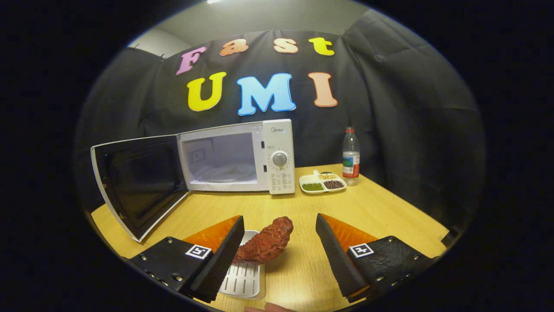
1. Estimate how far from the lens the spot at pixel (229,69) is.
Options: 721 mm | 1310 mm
721 mm
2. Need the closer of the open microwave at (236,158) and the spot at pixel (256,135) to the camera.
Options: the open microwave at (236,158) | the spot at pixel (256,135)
the spot at pixel (256,135)
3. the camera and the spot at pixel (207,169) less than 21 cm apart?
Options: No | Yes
No
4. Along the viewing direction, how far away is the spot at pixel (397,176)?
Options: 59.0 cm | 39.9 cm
59.0 cm
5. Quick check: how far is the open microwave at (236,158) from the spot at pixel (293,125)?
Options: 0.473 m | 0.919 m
0.473 m
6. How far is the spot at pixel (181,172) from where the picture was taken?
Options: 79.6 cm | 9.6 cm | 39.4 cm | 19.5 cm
39.4 cm
